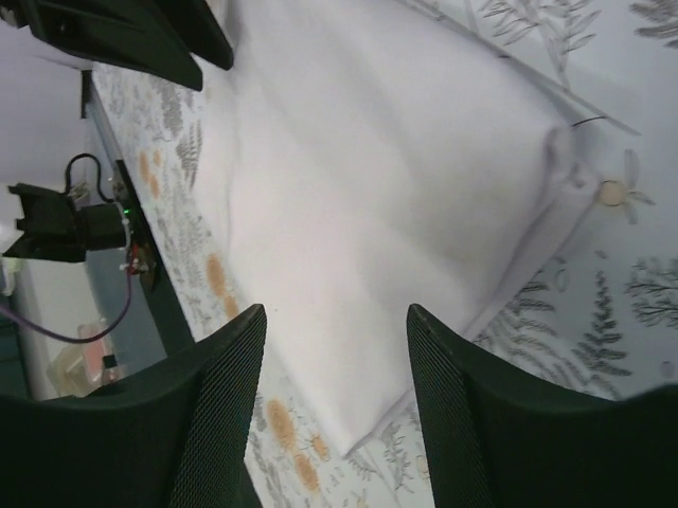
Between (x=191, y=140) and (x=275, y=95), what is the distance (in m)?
0.180

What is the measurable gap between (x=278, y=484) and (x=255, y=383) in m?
0.275

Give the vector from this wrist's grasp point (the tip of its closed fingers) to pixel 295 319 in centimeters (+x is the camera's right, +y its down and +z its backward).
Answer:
(-2.5, 1.7, -10.2)

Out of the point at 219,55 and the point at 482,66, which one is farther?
the point at 219,55

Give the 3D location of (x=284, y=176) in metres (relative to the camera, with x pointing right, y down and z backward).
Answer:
(-0.032, -0.048, -0.243)

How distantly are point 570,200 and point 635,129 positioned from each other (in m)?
0.027

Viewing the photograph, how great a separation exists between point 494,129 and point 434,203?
0.036 metres

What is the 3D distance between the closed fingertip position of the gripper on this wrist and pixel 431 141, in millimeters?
73

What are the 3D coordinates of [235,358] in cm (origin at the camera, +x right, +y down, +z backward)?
(-2.7, 2.6, -10.7)

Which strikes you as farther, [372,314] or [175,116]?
[175,116]

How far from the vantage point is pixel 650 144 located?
4.77 inches

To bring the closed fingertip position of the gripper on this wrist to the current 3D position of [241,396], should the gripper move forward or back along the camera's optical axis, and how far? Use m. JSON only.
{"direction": "back", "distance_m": 0.037}

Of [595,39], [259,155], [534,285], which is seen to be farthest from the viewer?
[259,155]

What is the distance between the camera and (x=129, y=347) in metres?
0.760

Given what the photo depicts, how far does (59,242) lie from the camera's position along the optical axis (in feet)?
1.627

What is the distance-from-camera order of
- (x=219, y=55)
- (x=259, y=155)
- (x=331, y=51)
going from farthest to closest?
1. (x=259, y=155)
2. (x=219, y=55)
3. (x=331, y=51)

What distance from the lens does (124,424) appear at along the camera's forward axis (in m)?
0.053

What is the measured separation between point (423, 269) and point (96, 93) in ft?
2.236

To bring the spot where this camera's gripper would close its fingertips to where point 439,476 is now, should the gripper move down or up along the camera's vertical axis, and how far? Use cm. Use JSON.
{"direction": "down", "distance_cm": 3.6}

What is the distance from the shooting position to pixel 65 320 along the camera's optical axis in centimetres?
228.8

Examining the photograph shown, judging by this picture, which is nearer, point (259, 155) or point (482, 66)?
point (482, 66)

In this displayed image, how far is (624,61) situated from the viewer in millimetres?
123

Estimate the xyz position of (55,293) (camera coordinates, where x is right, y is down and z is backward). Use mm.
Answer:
(-1624, 201, -2357)

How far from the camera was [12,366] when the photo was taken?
2.048 meters

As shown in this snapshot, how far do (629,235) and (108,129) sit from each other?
689 millimetres

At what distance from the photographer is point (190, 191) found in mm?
405

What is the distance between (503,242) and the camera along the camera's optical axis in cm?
15.3
